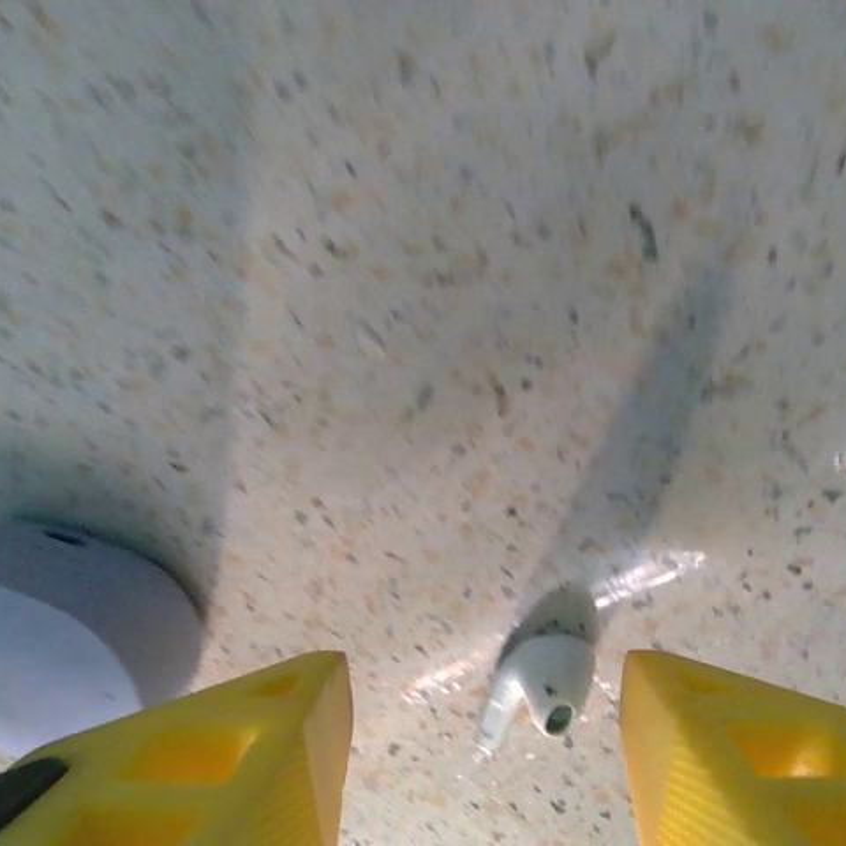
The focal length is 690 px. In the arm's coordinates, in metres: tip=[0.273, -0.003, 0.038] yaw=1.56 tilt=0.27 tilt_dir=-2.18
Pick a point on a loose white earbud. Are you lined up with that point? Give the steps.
Loose white earbud: at (543, 679)
Where the gripper would land: (522, 579)
Gap right in the picture ≈ 0.005 m
Gap up in the picture ≈ -0.015 m
Picture right, in the arm's axes = (cos(yaw), sin(yaw)) = (cos(1.56), sin(1.56)) = (0.011, 1.000)
Picture up, in the arm's axes = (-sin(yaw), cos(yaw)) = (-1.000, 0.011)
Move = gap right × picture right + gap up × picture up = 0.005 × (0.011, 1.000) + (-0.015) × (-1.000, 0.011) = (0.015, 0.005) m
Goal = tip + move = (0.273, -0.003) + (0.015, 0.005) = (0.288, 0.002) m
Length of the move = √(0.015² + 0.005²) = 0.016 m
Lined up (within 0.02 m)? 0.016 < 0.02, so yes
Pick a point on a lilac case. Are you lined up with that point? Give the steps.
Lilac case: at (32, 644)
Where the gripper would land: (522, 579)
Gap right in the picture ≈ -0.080 m
Gap up in the picture ≈ -0.008 m
Picture right, in the arm's axes = (cos(yaw), sin(yaw)) = (cos(1.56), sin(1.56)) = (0.011, 1.000)
Picture up, in the arm's axes = (-sin(yaw), cos(yaw)) = (-1.000, 0.011)
Move = gap right × picture right + gap up × picture up = -0.080 × (0.011, 1.000) + (-0.008) × (-1.000, 0.011) = (0.007, -0.080) m
Goal = tip + move = (0.273, -0.003) + (0.007, -0.080) = (0.280, -0.083) m
Length of the move = √(0.007² + (-0.080)²) = 0.080 m
Lined up (within 0.02 m)? 0.080 ≥ 0.02, so no
